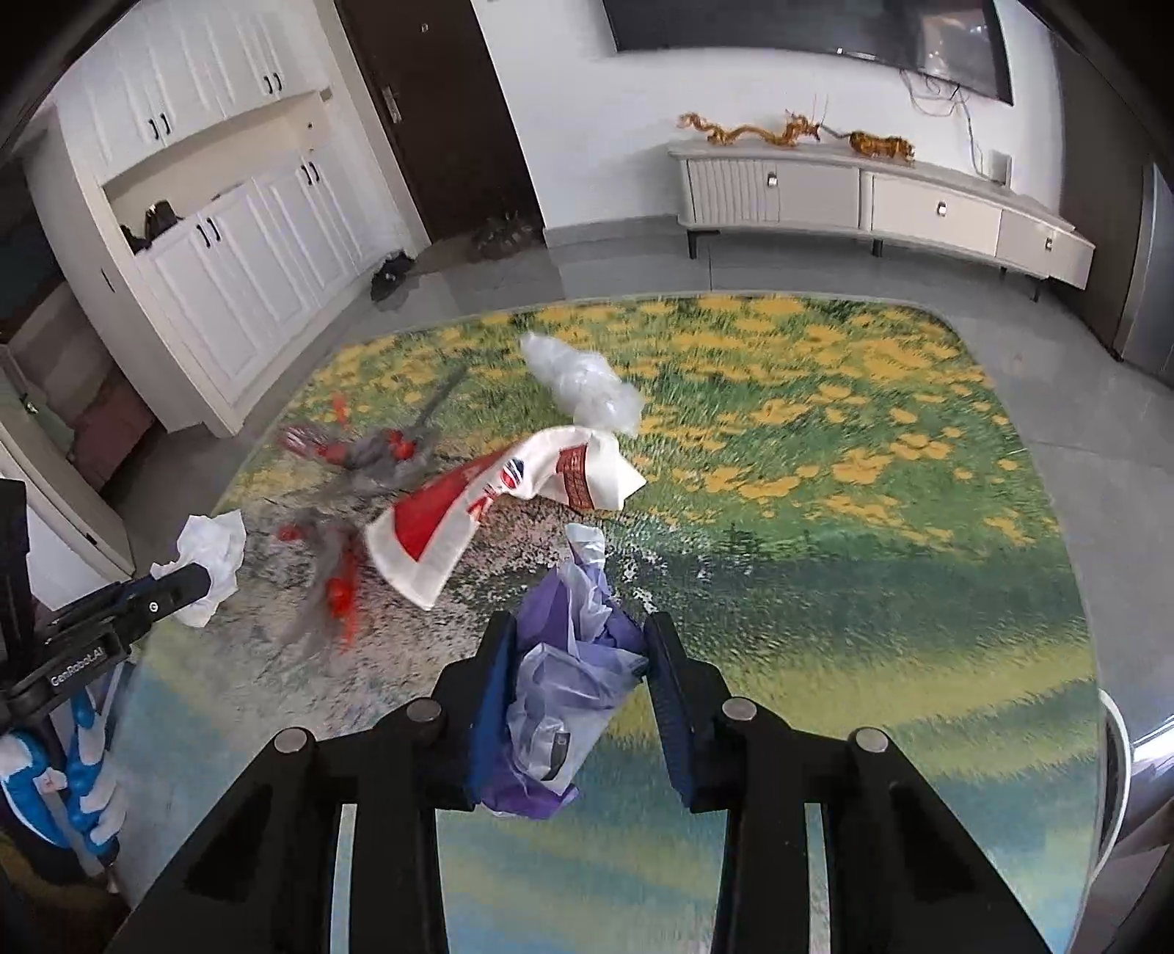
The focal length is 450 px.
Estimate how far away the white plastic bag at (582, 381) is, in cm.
24.2
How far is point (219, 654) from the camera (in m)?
0.206
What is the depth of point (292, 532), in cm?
22.8
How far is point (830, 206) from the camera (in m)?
1.052
